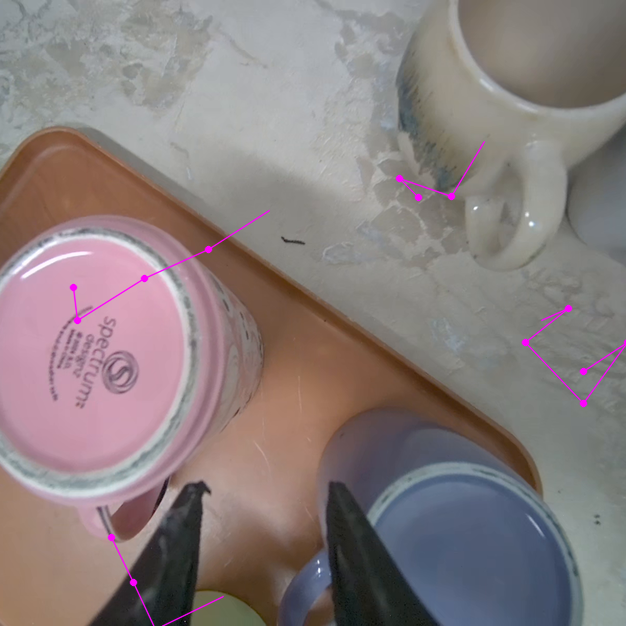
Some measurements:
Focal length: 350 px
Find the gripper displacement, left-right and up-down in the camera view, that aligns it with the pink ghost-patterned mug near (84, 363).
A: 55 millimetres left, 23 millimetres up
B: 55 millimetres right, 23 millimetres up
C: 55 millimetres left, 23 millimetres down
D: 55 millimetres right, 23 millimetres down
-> A
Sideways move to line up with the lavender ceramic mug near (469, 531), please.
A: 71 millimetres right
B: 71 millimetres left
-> A
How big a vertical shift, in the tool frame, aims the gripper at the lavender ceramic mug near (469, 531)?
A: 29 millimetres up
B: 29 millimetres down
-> B
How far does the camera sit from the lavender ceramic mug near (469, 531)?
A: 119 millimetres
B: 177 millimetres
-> A
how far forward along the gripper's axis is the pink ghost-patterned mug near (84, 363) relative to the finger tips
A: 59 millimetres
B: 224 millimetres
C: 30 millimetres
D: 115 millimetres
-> C
